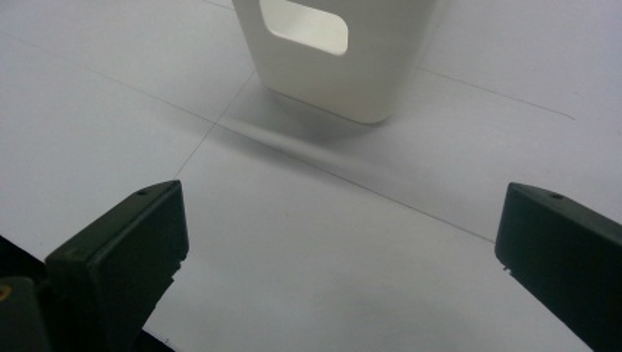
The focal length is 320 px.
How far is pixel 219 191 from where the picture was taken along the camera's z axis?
0.176 m

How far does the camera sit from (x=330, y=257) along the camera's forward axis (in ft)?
0.517

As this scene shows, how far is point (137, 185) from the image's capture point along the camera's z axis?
0.179m

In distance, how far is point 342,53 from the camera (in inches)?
5.53

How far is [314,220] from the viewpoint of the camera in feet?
0.544

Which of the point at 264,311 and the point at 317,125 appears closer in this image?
the point at 264,311

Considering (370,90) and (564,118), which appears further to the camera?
(564,118)

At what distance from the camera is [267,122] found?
0.194 metres

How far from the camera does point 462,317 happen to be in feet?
0.470

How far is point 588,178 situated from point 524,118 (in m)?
0.046

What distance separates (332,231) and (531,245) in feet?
0.312

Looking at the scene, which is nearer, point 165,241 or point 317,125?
point 165,241

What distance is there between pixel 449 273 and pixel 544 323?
44 millimetres

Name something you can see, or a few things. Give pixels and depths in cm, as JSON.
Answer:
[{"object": "white bin", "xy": [345, 59], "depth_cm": 14.2}]

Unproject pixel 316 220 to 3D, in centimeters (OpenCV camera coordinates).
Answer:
(0.3, 2.3, 16.6)

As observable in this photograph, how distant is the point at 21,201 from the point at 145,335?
110mm

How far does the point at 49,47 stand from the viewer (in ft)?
0.759

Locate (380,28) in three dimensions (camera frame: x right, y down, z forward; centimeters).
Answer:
(2.6, -5.5, 11.9)
